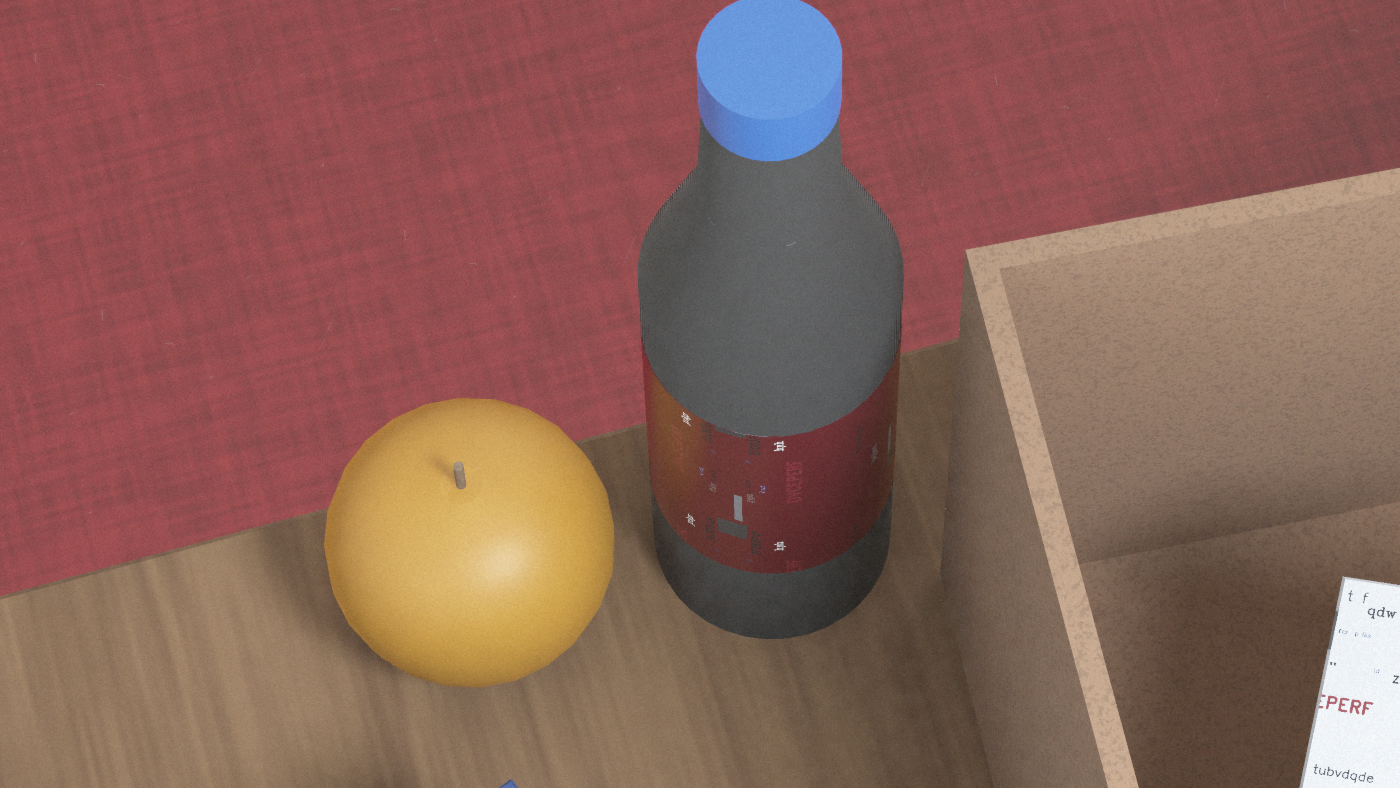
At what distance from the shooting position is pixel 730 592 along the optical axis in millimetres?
1060

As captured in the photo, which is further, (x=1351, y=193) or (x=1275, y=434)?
(x=1275, y=434)

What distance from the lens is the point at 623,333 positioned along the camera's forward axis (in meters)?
2.09

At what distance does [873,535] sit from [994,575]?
7.3cm

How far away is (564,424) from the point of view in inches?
81.44

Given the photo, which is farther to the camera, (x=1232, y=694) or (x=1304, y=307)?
(x=1232, y=694)

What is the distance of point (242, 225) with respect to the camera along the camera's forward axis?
6.958 ft

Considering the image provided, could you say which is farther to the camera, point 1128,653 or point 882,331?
point 1128,653

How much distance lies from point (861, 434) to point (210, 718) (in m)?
0.19

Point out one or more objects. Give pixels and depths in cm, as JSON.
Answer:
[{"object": "bottle", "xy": [771, 341], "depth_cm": 94.7}]

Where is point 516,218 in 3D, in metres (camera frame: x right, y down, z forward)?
(-0.090, -0.086, 2.120)

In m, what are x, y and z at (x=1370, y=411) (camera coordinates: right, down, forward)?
(0.161, 0.004, 1.039)

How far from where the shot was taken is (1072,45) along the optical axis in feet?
7.08

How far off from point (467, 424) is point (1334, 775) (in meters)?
0.23

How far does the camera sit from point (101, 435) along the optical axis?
2.07m

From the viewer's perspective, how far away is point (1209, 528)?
1.08 metres

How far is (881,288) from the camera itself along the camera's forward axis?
0.96 metres

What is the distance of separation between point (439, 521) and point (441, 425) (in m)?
0.03
